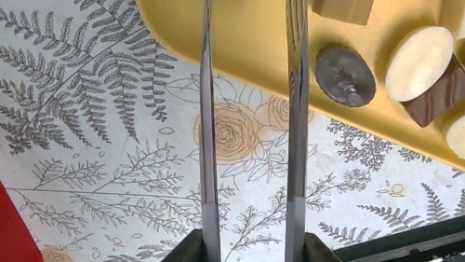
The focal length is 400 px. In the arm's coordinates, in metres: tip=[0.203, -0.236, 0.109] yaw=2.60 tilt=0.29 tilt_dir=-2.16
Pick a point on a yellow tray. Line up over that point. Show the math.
Yellow tray: at (247, 22)
Going straight down, the gripper lands at: (256, 121)
Offset right in the picture ≈ -0.005 m
Offset up in the picture ≈ 0.057 m
Picture right, in the arm's axes = (cos(yaw), sin(yaw)) = (cos(2.60), sin(2.60)) = (-0.857, 0.516)
Picture up, in the arm's axes = (-sin(yaw), cos(yaw)) = (-0.516, -0.857)
Move = offset right × picture right + offset up × picture up = -0.005 × (-0.857, 0.516) + 0.057 × (-0.516, -0.857) = (-0.025, -0.051) m
New position = tip + move = (0.203, -0.236) + (-0.025, -0.051) = (0.178, -0.287) m
Length of the move = √((-0.025)² + (-0.051)²) = 0.057 m
Lined up before the move (within 0.02 m)? 0.057 ≥ 0.02, so no
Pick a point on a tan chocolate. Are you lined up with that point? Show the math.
Tan chocolate: at (343, 4)
Going straight down, the gripper lands at: (256, 121)
Offset right in the picture ≈ 0.039 m
Offset up in the picture ≈ 0.069 m
Picture right, in the arm's axes = (cos(yaw), sin(yaw)) = (cos(2.60), sin(2.60)) = (-0.857, 0.516)
Picture up, in the arm's axes = (-sin(yaw), cos(yaw)) = (-0.516, -0.857)
Move = offset right × picture right + offset up × picture up = 0.039 × (-0.857, 0.516) + 0.069 × (-0.516, -0.857) = (-0.069, -0.039) m
New position = tip + move = (0.203, -0.236) + (-0.069, -0.039) = (0.134, -0.275) m
Length of the move = √((-0.069)² + (-0.039)²) = 0.079 m
Lined up (within 0.02 m)? 0.079 ≥ 0.02, so no
